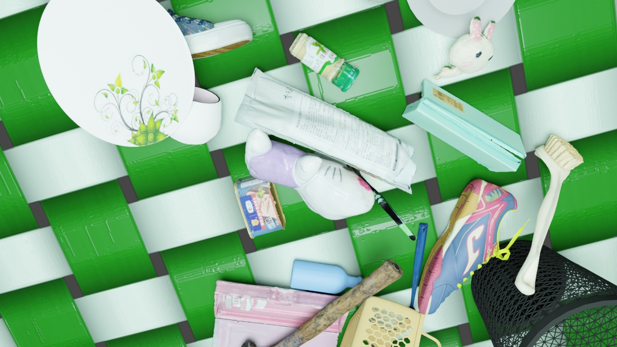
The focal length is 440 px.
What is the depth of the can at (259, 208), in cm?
73.2
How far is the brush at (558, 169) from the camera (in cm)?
64.6
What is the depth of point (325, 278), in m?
0.745
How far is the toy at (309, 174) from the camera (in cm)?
67.5
